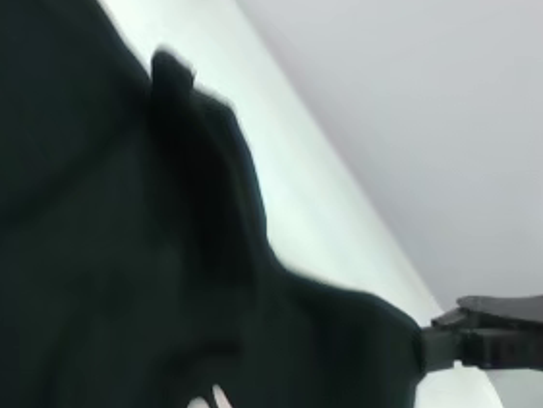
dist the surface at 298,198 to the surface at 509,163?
220 millimeters
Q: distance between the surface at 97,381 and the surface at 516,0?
569 millimeters
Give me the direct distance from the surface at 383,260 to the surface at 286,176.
119 millimeters
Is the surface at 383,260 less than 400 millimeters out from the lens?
No
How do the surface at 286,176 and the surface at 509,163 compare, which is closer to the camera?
The surface at 286,176
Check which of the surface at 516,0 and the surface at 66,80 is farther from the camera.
The surface at 516,0
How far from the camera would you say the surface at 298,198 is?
729 millimeters
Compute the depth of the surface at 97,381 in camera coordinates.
383 millimeters
